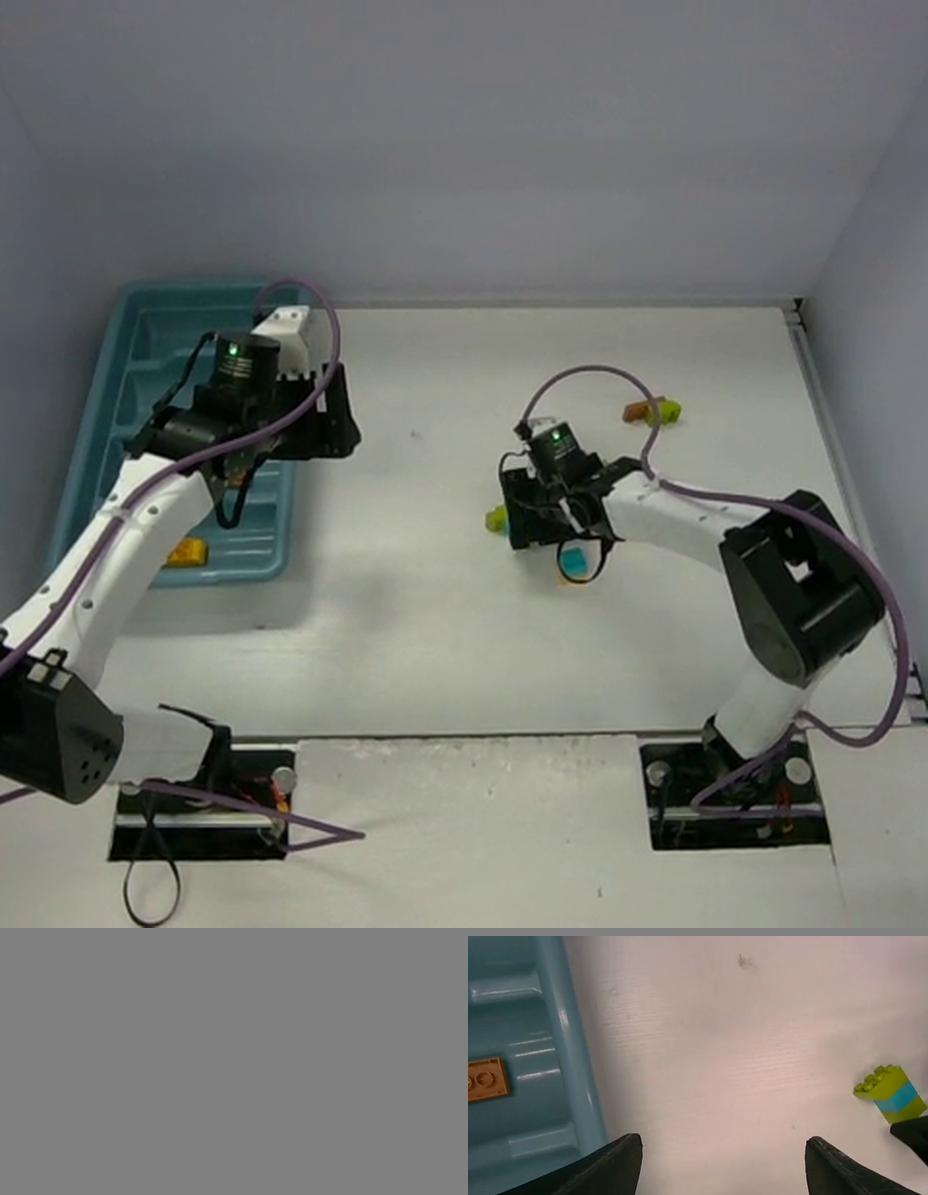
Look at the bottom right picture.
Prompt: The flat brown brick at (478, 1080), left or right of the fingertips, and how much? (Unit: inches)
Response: 8.3 inches left

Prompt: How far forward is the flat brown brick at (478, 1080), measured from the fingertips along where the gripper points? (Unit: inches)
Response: around 4.5 inches

